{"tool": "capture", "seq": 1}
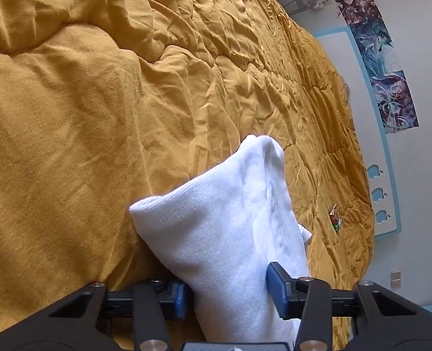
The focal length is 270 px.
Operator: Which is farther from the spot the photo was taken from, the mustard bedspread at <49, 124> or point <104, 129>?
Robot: Point <104, 129>
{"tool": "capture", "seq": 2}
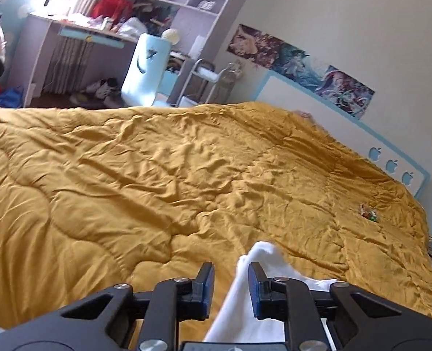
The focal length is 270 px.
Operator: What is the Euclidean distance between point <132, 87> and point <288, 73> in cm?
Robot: 125.1 cm
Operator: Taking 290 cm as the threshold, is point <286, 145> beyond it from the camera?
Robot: No
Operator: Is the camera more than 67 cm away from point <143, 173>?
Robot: No
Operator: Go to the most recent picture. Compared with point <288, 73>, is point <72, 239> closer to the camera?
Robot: Yes
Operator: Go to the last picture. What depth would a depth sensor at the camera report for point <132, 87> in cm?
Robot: 137.9 cm
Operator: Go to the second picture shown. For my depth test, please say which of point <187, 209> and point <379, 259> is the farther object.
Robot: Point <379, 259>
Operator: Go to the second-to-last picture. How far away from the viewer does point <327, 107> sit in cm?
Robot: 133.6 cm
